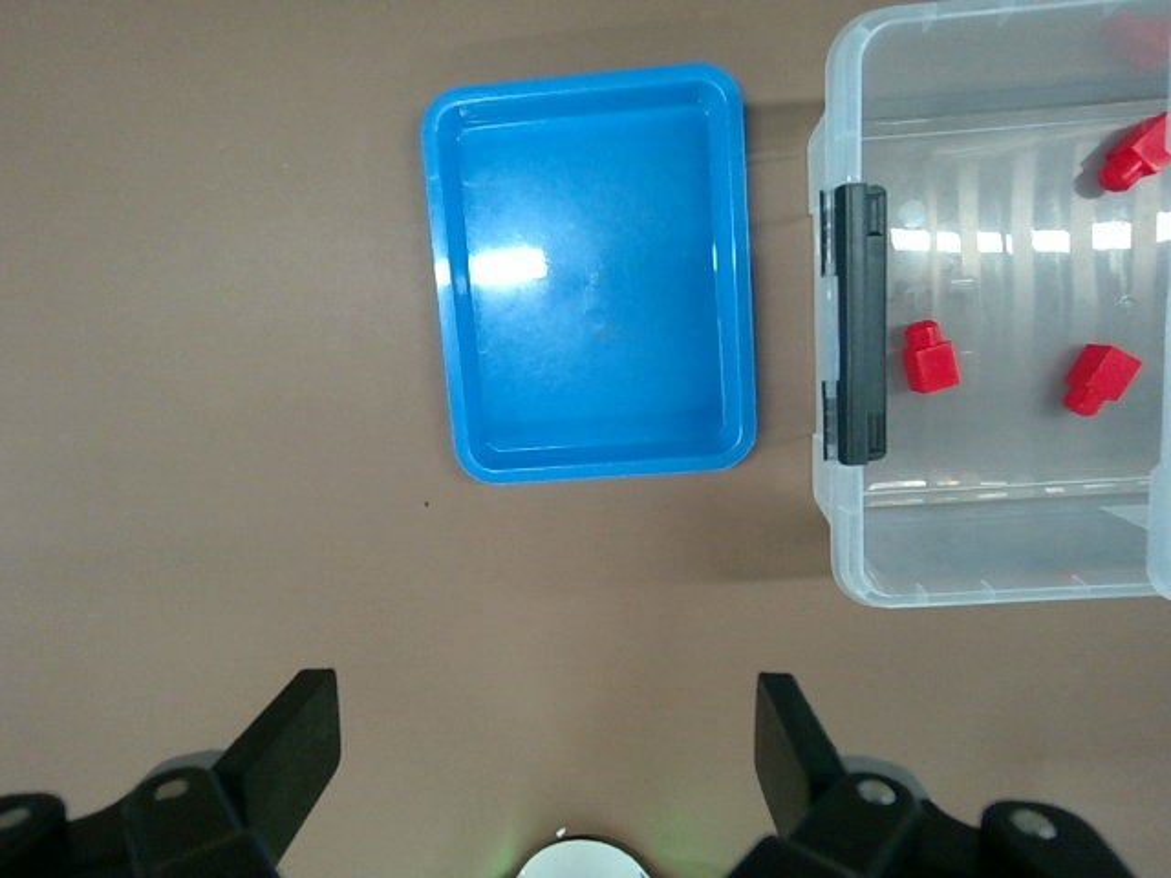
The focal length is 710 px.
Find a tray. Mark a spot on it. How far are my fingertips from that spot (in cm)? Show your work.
Where the fingertips would meet: pixel (546, 714), depth ≈ 16.4 cm
Tray: pixel (586, 275), depth ≈ 62.3 cm
Ahead = object depth - fingertip depth = 62.3 - 16.4 = 45.9 cm
Right of the fingertips ≈ 0.6 cm
Down from the fingertips ≈ -21.3 cm
Straight-line distance = √(ahead² + right² + down²) = √(45.9² + 0.6² + (-21.3)²) = 50.6 cm
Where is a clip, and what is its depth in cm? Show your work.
Pixel: (855, 321)
Edges: (859, 183), (859, 463)
Apparent size = 463 - 183 = 280 px
True size ≈ 17.6 cm
Distance = focal length × true size / apparent size = 710 × 17.6 / 280 = 44.6 cm
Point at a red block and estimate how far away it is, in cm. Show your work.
Pixel: (930, 357)
Edges: (920, 323), (937, 390)
Apparent size = √((937 - 920)² + (390 - 323)²) = 69 px
True size ≈ 5.8 cm
Distance = focal length × true size / apparent size = 710 × 5.8 / 69 = 59.7 cm
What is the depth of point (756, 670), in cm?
68.2
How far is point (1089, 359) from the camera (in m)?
0.597
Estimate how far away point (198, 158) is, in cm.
62.1
